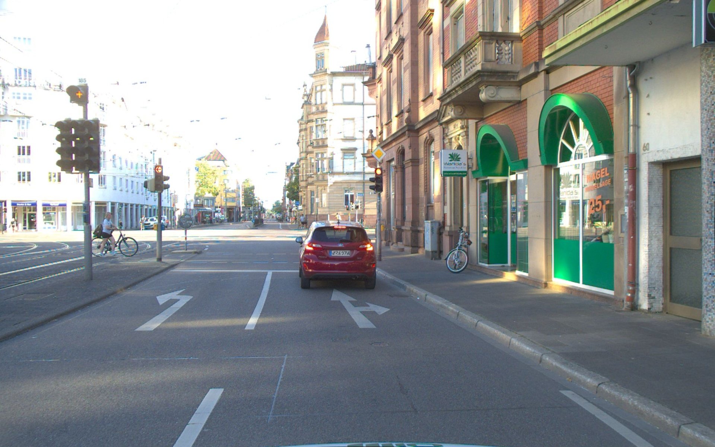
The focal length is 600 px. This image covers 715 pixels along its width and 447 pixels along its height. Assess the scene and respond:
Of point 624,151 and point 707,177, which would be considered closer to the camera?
point 707,177

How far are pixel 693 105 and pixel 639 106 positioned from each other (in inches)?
48.1

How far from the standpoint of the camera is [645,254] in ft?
30.7

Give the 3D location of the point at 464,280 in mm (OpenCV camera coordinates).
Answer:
(2364, 1341, 14031)

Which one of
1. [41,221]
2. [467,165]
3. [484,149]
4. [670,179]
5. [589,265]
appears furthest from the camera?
[41,221]

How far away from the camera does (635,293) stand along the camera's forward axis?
30.8ft

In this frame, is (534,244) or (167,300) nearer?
(167,300)

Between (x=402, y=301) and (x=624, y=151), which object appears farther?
(x=402, y=301)

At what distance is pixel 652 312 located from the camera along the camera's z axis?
910cm

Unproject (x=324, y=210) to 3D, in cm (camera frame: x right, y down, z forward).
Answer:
(-458, -105, 7190)

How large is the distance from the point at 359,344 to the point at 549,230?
6.32m

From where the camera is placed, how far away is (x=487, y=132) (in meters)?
14.8

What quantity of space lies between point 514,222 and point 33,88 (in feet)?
222

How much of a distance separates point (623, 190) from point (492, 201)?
20.1ft

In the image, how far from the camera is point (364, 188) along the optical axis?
71572mm

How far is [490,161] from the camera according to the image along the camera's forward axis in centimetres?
1570

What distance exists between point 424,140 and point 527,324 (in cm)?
1526

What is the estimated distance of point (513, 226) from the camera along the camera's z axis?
621 inches

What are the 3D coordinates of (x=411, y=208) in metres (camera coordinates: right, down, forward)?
(1.91, -0.43, 23.76)

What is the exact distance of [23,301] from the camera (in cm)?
1025

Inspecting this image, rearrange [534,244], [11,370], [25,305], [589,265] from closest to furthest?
1. [11,370]
2. [25,305]
3. [589,265]
4. [534,244]

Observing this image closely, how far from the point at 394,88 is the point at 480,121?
1115 cm

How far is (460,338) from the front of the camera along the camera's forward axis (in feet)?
26.1
